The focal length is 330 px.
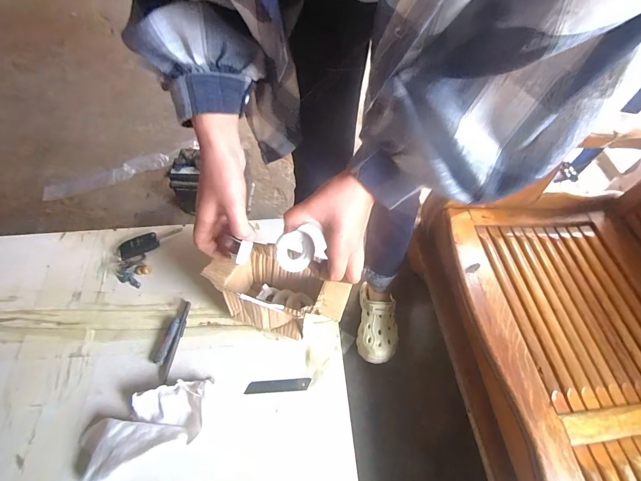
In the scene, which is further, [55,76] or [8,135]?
[55,76]

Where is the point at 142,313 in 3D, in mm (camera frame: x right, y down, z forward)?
(-293, 121, 551)

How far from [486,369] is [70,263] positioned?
840 mm

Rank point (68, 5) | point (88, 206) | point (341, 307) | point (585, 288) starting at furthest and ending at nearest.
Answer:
point (68, 5) > point (88, 206) > point (585, 288) > point (341, 307)

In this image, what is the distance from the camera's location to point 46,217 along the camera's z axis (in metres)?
1.073

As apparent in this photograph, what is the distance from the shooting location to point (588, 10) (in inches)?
7.64

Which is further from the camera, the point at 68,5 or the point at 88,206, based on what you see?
the point at 68,5

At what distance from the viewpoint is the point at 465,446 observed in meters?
0.767

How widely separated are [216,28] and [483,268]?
0.704 metres

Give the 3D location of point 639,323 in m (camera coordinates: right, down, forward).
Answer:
(0.742, 0.193, 0.778)

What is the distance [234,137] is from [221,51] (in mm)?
82

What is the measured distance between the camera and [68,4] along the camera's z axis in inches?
73.49

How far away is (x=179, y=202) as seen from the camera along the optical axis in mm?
1194

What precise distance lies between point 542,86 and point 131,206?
1.225m

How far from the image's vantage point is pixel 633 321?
30.70 inches

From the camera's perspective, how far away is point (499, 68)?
0.267m

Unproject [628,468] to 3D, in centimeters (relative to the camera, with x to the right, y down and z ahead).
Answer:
(53.8, 39.6, 58.2)

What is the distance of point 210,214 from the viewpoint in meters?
0.371

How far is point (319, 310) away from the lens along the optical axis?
469 millimetres

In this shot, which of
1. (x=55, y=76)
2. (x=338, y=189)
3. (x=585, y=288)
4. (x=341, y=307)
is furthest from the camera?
(x=55, y=76)

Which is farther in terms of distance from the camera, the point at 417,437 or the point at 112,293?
the point at 417,437

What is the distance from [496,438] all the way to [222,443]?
0.566m

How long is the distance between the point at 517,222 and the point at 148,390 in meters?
0.915
